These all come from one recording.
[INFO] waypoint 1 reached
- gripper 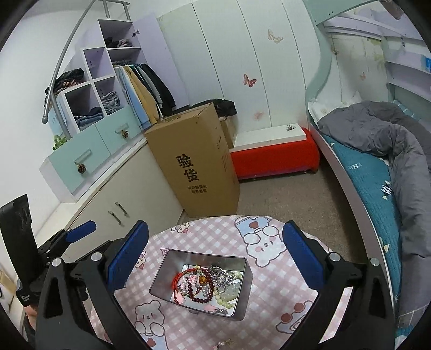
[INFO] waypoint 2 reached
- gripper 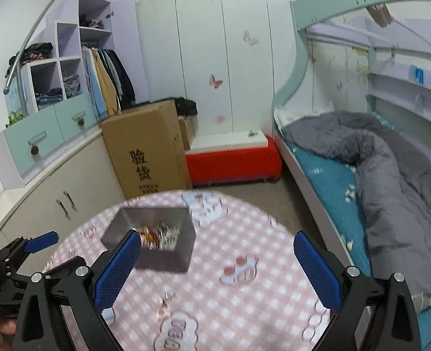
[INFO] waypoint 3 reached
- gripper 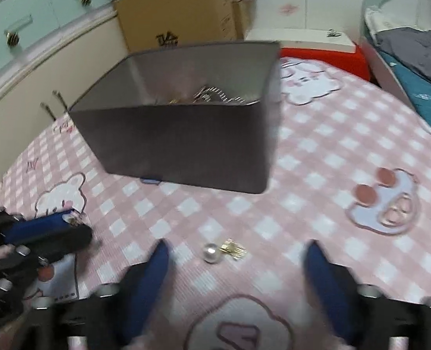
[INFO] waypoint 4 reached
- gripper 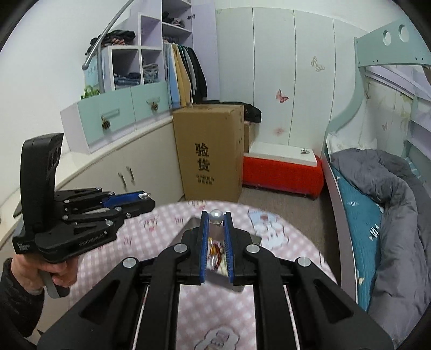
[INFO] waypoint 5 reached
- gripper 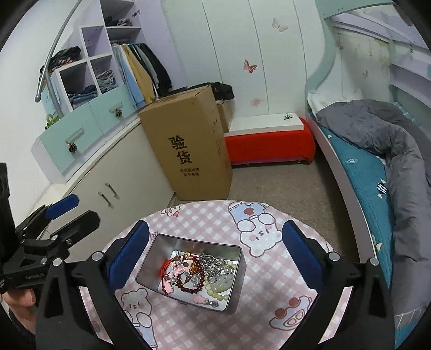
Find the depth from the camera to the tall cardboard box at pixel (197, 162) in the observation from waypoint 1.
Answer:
1.084 metres
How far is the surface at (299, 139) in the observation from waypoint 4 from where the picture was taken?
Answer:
1.499 metres
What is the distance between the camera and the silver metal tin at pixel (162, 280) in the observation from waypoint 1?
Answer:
0.236 metres
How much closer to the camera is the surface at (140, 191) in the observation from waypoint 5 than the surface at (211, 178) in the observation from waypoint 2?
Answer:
0.593 metres
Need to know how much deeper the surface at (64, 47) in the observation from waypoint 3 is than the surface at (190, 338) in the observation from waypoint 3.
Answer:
0.562 metres
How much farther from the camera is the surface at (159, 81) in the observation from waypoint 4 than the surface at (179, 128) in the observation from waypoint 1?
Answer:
0.150 metres
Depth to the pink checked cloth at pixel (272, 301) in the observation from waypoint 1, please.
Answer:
0.194 metres
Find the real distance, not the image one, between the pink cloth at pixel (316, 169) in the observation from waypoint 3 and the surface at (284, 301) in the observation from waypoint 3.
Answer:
0.092 metres
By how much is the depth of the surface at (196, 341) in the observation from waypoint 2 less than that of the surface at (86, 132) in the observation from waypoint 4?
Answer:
0.470 metres
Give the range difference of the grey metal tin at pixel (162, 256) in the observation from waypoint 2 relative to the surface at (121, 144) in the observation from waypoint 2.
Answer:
-0.831 metres
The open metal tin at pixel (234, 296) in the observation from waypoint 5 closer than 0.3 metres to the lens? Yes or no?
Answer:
yes
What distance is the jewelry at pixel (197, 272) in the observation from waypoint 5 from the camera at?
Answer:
0.246 metres
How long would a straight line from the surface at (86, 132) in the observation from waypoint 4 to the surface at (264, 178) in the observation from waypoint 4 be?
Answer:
1.404 metres
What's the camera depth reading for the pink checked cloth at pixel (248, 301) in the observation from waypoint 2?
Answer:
0.221 metres
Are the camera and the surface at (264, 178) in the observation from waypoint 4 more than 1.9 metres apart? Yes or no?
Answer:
no
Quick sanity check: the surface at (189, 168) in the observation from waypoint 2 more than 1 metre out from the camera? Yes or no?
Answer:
yes
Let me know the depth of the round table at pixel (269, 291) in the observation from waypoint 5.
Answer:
0.197 metres
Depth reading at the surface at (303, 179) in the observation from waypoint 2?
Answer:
1.021 metres
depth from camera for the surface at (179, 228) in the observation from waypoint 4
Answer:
0.381 metres
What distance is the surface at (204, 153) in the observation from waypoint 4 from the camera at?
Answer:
1.162 metres
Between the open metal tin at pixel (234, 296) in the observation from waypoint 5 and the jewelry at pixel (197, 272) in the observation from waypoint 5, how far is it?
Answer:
0.092 metres
